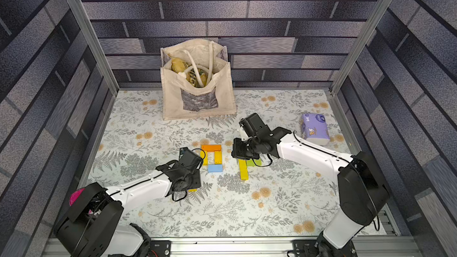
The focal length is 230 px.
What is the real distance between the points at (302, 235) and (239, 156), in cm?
35.2
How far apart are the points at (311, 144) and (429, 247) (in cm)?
57.9
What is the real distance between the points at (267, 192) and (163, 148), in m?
0.472
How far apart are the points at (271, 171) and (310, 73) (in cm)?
58.7
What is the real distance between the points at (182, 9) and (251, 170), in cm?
71.6
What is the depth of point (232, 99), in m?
1.071
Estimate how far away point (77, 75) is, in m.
0.937
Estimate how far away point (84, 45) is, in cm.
99.4
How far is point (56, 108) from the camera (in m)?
0.810
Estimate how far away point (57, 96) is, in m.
0.815
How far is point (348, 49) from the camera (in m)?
1.090
